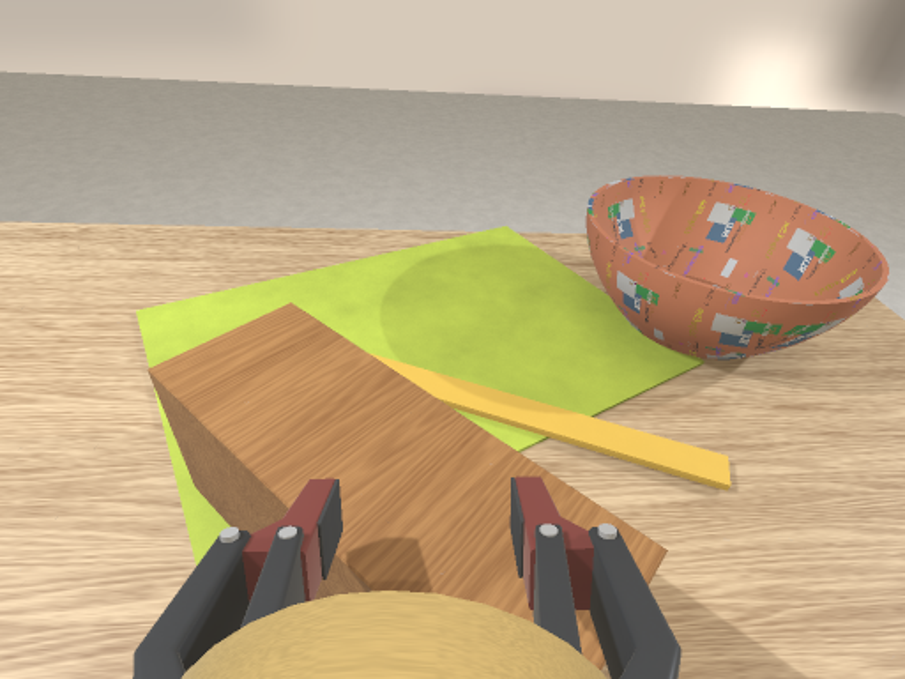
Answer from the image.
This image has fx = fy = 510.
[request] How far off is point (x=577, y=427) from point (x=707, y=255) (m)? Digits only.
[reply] 0.279
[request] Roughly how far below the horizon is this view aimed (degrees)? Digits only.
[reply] 38
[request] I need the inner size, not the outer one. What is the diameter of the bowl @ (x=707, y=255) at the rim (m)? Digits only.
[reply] 0.216
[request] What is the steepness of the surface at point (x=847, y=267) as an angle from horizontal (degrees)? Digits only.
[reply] 72
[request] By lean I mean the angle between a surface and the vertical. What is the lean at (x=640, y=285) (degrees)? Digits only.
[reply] 17
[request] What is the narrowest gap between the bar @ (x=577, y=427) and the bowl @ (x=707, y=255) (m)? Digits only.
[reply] 0.084
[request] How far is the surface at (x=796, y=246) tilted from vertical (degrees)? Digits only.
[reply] 24
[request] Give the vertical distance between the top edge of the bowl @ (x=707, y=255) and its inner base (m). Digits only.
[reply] 0.082
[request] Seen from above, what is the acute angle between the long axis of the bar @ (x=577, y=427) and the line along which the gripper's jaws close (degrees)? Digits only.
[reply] 20
